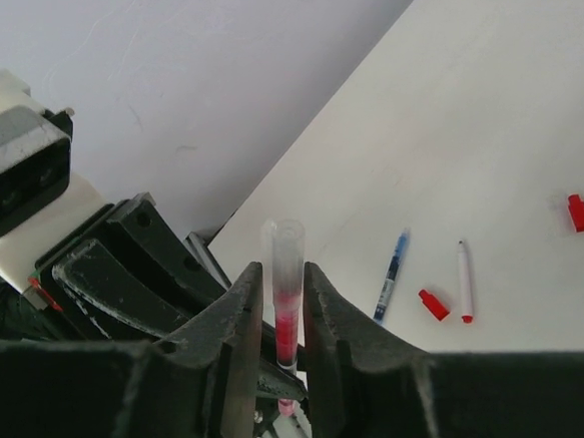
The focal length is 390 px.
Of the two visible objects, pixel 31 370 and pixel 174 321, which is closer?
pixel 31 370

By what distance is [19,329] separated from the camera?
241 millimetres

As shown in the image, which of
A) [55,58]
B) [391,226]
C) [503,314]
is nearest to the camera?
[503,314]

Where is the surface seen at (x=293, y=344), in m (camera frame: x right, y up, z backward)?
(0.000, -0.055, -0.171)

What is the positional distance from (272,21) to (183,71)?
17.3 centimetres

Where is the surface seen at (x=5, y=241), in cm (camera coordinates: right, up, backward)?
(-12.5, -1.0, -16.7)

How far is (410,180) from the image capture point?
0.49 metres

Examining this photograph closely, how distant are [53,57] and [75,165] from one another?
15.7 centimetres

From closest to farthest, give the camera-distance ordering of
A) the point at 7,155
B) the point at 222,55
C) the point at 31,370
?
the point at 31,370 → the point at 7,155 → the point at 222,55

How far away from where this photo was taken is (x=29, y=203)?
16.8 cm

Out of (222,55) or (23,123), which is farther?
(222,55)

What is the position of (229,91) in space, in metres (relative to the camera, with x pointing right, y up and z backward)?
(-0.106, 0.218, -0.671)

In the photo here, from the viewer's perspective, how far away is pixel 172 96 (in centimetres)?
63.1

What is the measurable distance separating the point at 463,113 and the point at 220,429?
516mm

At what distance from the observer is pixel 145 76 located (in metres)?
0.60

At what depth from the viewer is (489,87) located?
48.9cm

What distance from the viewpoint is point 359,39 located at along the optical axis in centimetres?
74.2

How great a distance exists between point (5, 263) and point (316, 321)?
5.86 inches

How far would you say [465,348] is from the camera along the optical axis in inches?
14.04

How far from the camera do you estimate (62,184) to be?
182mm

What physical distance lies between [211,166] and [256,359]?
637 millimetres

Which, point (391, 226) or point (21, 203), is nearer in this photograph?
point (21, 203)

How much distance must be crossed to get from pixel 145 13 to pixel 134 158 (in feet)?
0.72
